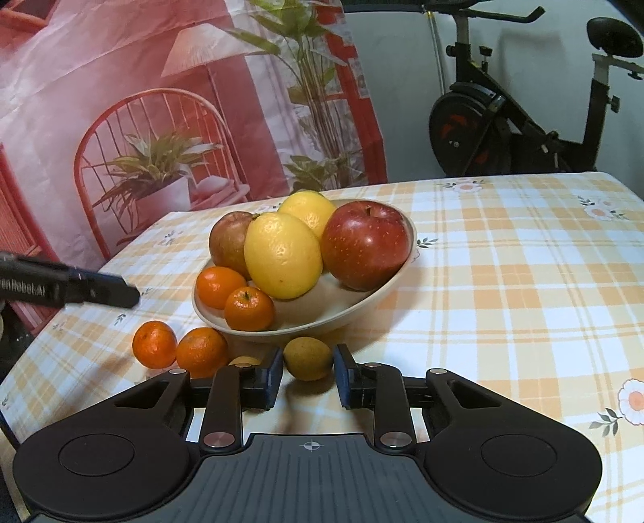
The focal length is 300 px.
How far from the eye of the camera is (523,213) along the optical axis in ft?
0.79

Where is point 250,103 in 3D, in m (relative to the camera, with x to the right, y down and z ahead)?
(-0.150, -0.465, 0.681)

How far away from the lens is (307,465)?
0.167 feet

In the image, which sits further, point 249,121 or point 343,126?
point 343,126

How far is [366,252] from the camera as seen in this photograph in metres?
0.18

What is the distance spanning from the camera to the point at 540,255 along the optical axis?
0.616ft

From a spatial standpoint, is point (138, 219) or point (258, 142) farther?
point (258, 142)

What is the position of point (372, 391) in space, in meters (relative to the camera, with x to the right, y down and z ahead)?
(0.022, 0.037, 0.094)

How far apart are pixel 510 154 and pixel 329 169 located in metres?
0.73

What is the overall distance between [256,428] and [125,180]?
2.211 feet

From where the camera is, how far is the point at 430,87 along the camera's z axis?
3.896 feet

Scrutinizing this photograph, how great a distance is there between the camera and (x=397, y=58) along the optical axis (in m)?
1.09

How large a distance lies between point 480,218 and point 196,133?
0.66m

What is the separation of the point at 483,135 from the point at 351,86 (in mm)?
560

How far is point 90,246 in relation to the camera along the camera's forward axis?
0.59 m

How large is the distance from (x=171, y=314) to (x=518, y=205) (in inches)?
15.01

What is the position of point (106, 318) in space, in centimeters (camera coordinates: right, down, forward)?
(-26.0, 4.8, 32.3)

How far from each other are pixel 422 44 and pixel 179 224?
1457 millimetres

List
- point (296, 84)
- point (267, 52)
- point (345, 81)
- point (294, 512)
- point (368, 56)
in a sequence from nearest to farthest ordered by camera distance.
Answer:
point (294, 512), point (267, 52), point (296, 84), point (345, 81), point (368, 56)

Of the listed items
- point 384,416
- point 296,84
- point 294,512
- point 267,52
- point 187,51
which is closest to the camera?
point 294,512

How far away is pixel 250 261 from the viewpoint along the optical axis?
20.7cm

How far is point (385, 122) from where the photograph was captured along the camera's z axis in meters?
1.23

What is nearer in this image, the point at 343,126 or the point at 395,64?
the point at 343,126
